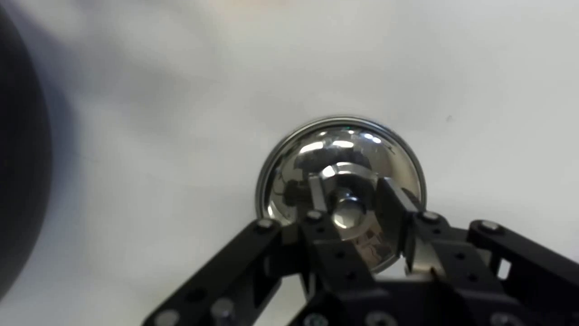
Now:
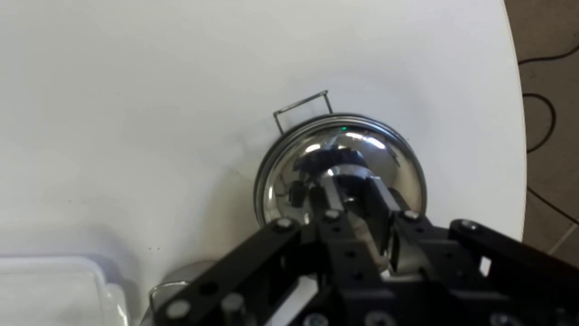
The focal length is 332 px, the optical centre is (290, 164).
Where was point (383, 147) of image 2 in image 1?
moved
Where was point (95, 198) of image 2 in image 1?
out of view
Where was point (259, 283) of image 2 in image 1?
on the gripper
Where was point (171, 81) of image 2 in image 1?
hidden
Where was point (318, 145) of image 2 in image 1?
moved
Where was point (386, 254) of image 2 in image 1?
on the gripper
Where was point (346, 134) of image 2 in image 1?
moved
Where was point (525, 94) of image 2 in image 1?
out of view
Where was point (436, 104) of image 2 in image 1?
out of view
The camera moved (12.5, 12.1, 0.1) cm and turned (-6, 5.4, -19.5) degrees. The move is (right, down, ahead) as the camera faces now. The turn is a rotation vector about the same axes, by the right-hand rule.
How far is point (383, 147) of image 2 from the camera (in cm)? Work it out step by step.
Match in image 1: it moved, so can't triangulate
Depth by eye ~ 20.2 cm
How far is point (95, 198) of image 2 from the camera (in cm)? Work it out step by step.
Match in image 1: out of view, so can't triangulate
Depth by eye ~ 23.5 cm
